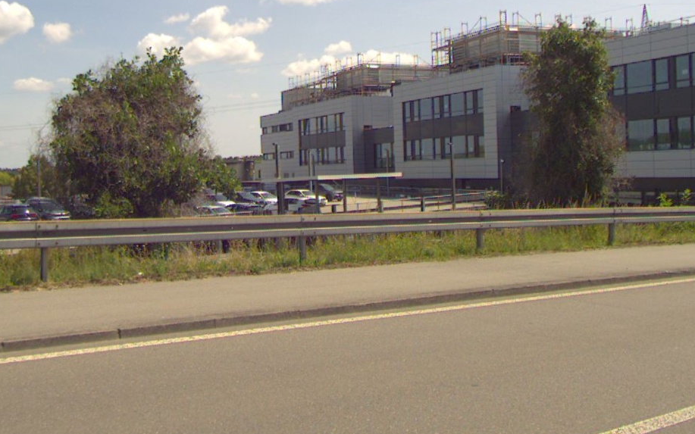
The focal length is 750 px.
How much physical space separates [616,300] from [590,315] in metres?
1.01

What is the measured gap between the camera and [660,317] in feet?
26.9

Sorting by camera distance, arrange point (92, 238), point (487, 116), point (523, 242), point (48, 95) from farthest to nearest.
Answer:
point (487, 116)
point (523, 242)
point (48, 95)
point (92, 238)

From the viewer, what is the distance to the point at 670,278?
37.3ft

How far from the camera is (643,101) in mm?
61233

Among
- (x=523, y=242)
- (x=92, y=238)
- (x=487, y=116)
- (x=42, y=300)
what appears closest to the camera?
(x=42, y=300)

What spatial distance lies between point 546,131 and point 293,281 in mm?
13141

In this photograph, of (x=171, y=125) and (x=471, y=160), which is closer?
(x=171, y=125)

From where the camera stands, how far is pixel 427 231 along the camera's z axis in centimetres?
1390

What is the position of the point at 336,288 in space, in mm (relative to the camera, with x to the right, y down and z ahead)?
(-164, 786, 8794)

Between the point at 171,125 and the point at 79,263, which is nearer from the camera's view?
the point at 79,263

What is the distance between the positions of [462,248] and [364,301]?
5.45 meters

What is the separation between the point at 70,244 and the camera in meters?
9.52

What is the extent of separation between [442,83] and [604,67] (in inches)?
2437

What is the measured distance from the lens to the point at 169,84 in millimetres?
14086

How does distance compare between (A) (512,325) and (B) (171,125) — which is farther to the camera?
(B) (171,125)

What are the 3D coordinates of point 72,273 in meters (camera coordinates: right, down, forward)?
(-3.47, 0.69, 9.04)

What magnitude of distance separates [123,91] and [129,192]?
1.96 m

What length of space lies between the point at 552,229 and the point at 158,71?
8809 millimetres

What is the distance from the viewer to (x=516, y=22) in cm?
8257

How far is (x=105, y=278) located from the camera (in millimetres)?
8914

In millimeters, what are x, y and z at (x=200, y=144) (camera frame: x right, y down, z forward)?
(-2806, -1325, 13892)

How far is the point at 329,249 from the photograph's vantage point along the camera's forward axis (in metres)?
12.0
